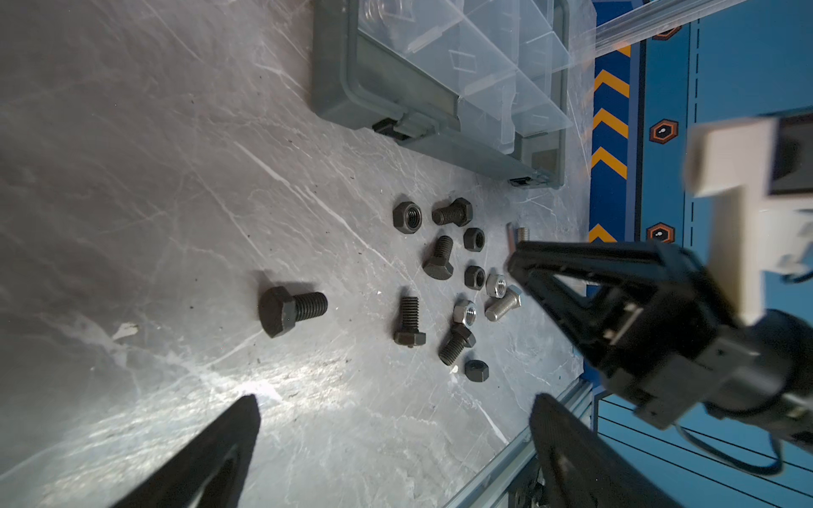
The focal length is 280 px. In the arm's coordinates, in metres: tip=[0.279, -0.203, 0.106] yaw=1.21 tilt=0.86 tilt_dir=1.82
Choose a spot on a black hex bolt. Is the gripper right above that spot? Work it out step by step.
Black hex bolt: at (283, 309)
Going straight down, the gripper lands at: (278, 342)
Gap right in the picture: about -0.006 m
Gap up in the picture: about 0.022 m
Picture right, in the arm's axes = (cos(yaw), sin(yaw)) = (cos(1.21), sin(1.21)) = (0.353, 0.936)
Picture up, in the arm's axes = (-sin(yaw), cos(yaw)) = (-0.936, 0.353)
Move = gap right * picture right + gap up * picture up = -0.006 * (0.353, 0.936) + 0.022 * (-0.936, 0.353) = (-0.023, 0.002) m
Goal = tip + move = (0.279, -0.203) + (-0.023, 0.002) = (0.256, -0.201) m
Length of the move = sqrt((-0.023)^2 + 0.002^2) = 0.023 m
Lined up (within 0.02 m)? 0.023 >= 0.02, so no
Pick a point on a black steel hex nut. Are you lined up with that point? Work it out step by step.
Black steel hex nut: at (472, 237)
Going straight down, the gripper lands at: (278, 342)
Gap right in the picture: about 0.181 m
Gap up in the picture: about 0.059 m
Picture right, in the arm's axes = (cos(yaw), sin(yaw)) = (cos(1.21), sin(1.21)) = (0.353, 0.936)
Picture up, in the arm's axes = (-sin(yaw), cos(yaw)) = (-0.936, 0.353)
Move = gap right * picture right + gap up * picture up = 0.181 * (0.353, 0.936) + 0.059 * (-0.936, 0.353) = (0.009, 0.190) m
Goal = tip + move = (0.279, -0.203) + (0.009, 0.190) = (0.288, -0.013) m
Length of the move = sqrt(0.009^2 + 0.190^2) = 0.190 m
Lined up (within 0.02 m)? 0.190 >= 0.02, so no
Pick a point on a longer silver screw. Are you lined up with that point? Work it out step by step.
Longer silver screw: at (509, 302)
Going straight down, the gripper lands at: (278, 342)
Gap right in the picture: about 0.249 m
Gap up in the picture: about -0.010 m (as if seen from straight overhead; perspective puts the point's pixel above the landing spot)
Picture right, in the arm's axes = (cos(yaw), sin(yaw)) = (cos(1.21), sin(1.21)) = (0.353, 0.936)
Picture up, in the arm's axes = (-sin(yaw), cos(yaw)) = (-0.936, 0.353)
Move = gap right * picture right + gap up * picture up = 0.249 * (0.353, 0.936) + (-0.010) * (-0.936, 0.353) = (0.097, 0.230) m
Goal = tip + move = (0.279, -0.203) + (0.097, 0.230) = (0.376, 0.027) m
Length of the move = sqrt(0.097^2 + 0.230^2) = 0.250 m
Lined up (within 0.02 m)? 0.250 >= 0.02, so no
